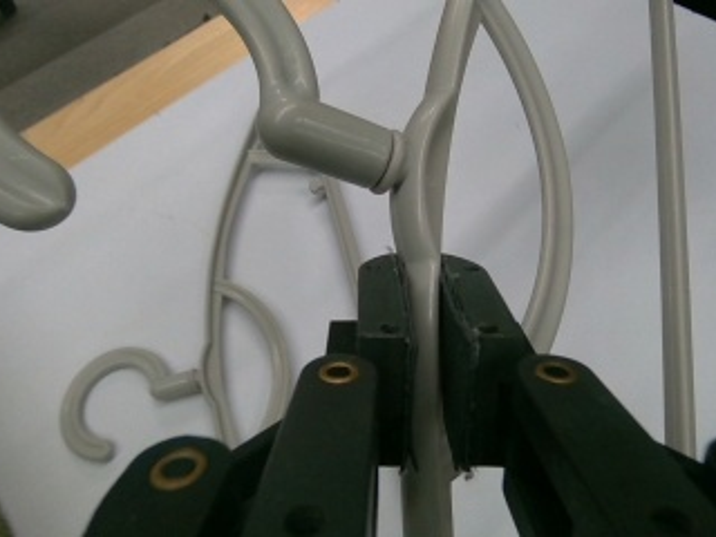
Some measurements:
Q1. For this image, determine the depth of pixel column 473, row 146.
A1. About 35.6 centimetres

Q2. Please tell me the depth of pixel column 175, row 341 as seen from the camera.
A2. About 30.1 centimetres

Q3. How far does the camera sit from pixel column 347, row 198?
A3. About 34.3 centimetres

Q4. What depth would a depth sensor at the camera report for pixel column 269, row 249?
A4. About 32.7 centimetres

